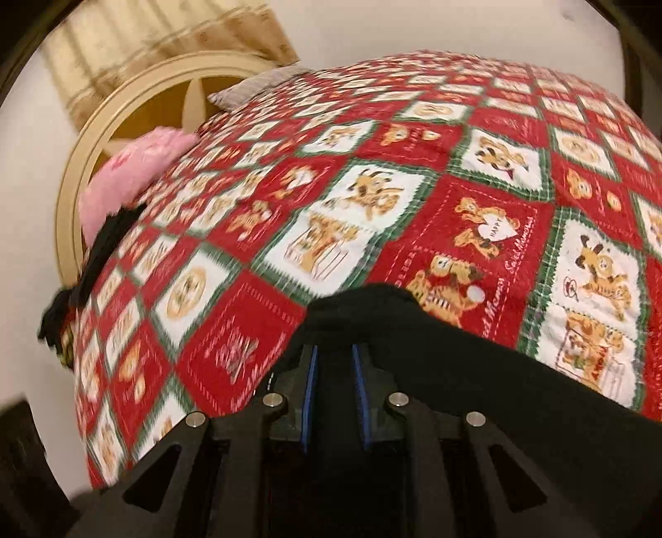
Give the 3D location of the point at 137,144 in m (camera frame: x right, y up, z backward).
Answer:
(-0.801, 0.573, -0.683)

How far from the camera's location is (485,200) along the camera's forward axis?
0.513 feet

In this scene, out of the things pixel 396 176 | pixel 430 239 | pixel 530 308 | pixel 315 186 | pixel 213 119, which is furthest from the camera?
pixel 213 119

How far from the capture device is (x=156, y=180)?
67.2 cm

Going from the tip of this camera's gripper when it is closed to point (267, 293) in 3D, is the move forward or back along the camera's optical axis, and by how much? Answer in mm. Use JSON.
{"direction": "forward", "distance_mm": 45}

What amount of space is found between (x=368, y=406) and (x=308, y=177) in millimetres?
235

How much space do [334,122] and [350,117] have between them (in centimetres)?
2.6

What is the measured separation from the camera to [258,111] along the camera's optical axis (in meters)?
0.71

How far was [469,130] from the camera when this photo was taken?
8.19 inches

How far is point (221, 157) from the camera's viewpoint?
1.521ft

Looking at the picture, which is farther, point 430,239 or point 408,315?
point 430,239

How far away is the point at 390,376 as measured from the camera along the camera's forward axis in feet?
0.29

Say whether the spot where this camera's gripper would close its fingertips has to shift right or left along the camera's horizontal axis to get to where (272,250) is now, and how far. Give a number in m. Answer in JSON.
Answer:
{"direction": "left", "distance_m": 0.050}

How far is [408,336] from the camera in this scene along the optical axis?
11.0 cm

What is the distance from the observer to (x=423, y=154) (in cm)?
20.6

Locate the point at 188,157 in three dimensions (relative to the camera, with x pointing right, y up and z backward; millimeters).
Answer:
(-476, 421, -661)

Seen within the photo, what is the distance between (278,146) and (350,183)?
0.23 metres

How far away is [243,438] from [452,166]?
23.1 cm

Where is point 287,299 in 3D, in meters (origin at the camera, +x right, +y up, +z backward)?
(-0.030, -0.010, -0.165)

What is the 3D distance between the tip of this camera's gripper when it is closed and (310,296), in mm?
46

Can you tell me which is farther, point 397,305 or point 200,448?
point 397,305

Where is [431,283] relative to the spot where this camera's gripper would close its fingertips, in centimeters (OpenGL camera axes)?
(5.5, 3.7, -0.8)

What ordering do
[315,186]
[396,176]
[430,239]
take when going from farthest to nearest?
[315,186] > [396,176] > [430,239]

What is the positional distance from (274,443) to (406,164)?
228mm

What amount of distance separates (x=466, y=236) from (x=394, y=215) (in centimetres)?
5.5

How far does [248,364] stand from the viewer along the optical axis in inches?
5.75

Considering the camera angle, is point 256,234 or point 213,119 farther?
point 213,119
